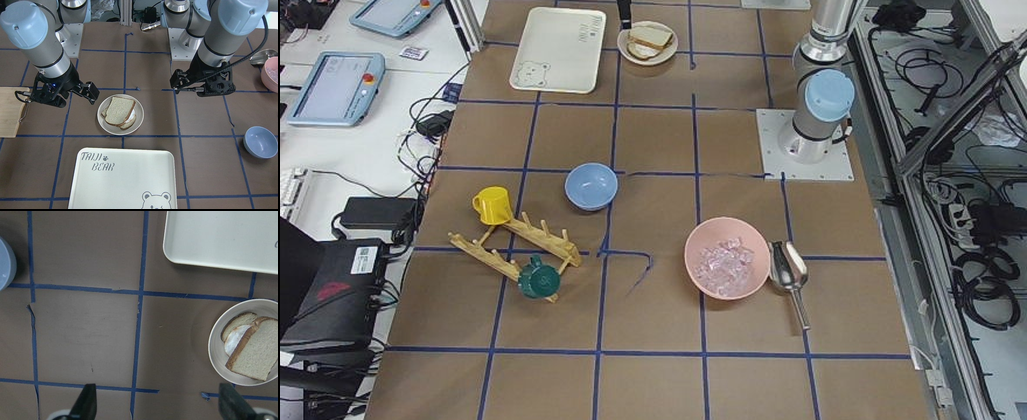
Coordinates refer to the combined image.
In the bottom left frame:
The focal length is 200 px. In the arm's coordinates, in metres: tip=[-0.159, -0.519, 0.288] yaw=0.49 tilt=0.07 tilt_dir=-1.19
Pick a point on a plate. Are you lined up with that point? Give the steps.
Plate: at (216, 341)
Spot straight below the gripper: (147, 318)
Error right in the image ≈ 0.154 m
Error up in the image ≈ -0.055 m
Image right, in the arm's axes = (cos(yaw), sin(yaw)) = (cos(0.49), sin(0.49)) = (0.882, 0.471)
Image up, in the arm's axes = (-sin(yaw), cos(yaw)) = (-0.471, 0.882)
Move = error right × image right + error up × image up = 0.154 × (0.882, 0.471) + (-0.055) × (-0.471, 0.882) = (0.162, 0.024) m
Goal = tip + move = (-0.159, -0.519) + (0.162, 0.024) = (0.003, -0.495) m
Distance to move = √(0.162² + 0.024²) = 0.164 m
Lined up (within 0.02 m)? 0.164 ≥ 0.02, so no
